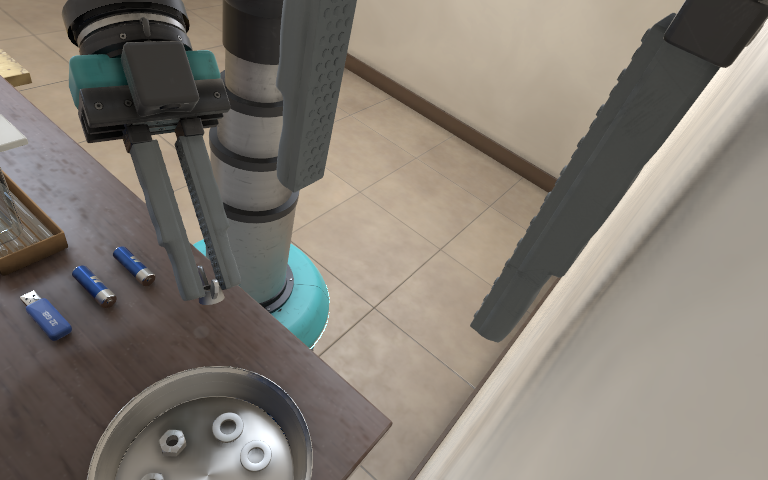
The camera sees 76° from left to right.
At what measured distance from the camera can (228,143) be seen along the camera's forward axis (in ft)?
2.384

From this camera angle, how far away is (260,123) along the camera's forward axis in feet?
2.277

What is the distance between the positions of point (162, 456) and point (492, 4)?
6.956 ft

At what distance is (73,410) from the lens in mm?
390

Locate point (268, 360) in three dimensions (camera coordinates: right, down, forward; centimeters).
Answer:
(-10.8, 11.3, 46.0)

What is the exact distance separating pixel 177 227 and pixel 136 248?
25.7 centimetres

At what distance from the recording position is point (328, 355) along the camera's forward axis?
1397 millimetres

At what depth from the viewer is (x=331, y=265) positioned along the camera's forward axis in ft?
5.379

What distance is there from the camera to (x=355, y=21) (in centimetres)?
249.9

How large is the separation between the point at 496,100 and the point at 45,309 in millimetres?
2086

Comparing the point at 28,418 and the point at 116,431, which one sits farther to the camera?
the point at 28,418

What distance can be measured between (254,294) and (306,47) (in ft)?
2.732

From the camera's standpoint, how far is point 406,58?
241.5 cm

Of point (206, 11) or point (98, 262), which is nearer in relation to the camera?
point (98, 262)

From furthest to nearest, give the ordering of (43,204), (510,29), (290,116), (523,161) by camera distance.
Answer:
(523,161) > (510,29) > (43,204) > (290,116)

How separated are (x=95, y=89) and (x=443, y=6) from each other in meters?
2.172

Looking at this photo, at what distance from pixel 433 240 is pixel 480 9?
103.3cm

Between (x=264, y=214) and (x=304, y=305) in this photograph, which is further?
(x=304, y=305)

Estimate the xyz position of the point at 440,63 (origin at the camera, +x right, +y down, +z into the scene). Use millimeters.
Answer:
(266, -832, 2314)

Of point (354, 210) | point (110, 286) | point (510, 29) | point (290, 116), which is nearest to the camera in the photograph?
point (290, 116)

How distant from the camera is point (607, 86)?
6.295 ft

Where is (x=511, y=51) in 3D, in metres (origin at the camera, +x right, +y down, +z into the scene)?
(0.542, -0.801, 2.085)

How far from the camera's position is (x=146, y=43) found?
0.271 m
